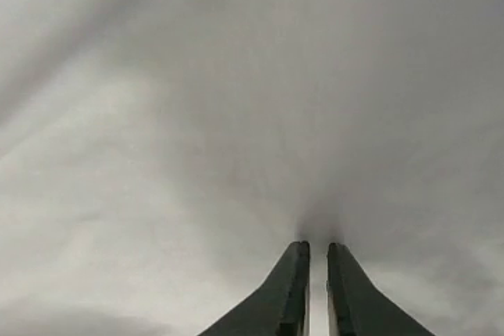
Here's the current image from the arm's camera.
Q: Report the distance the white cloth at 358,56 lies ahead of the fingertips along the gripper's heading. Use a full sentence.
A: Projected onto the approach axis, the distance from the fingertips to the white cloth at 358,56 comes to 3.1 cm.
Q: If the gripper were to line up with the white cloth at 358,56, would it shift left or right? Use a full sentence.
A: To reach the white cloth at 358,56, the hand has to go right.
